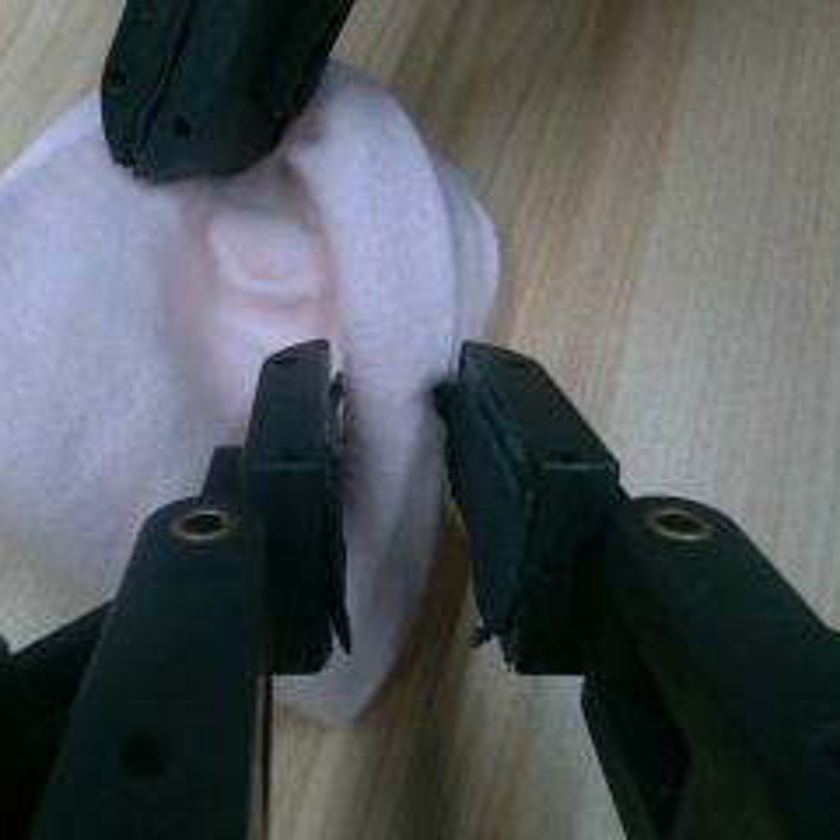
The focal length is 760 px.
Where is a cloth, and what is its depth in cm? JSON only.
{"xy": [33, 344], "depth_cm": 9.1}
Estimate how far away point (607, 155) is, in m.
0.136
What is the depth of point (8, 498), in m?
0.088
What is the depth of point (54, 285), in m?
0.096
